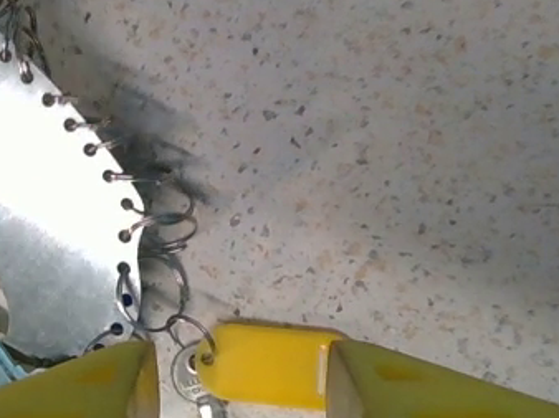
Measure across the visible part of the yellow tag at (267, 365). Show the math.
Real size ≈ 2.4 cm
Opposite edges: (263, 405), (272, 322)
Size in the image = √((272 - 263)² + (405 - 322)²) = 83 px
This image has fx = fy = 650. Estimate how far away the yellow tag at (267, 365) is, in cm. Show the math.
Depth = focal length × real size / size in the image = 650 × 2.4 / 83 = 18.8 cm
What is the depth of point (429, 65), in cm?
19.6
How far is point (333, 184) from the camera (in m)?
0.20
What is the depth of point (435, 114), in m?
0.19
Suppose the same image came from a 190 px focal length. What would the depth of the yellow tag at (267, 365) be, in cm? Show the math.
Depth = focal length × real size / size in the image = 190 × 2.4 / 83 = 5.5 cm
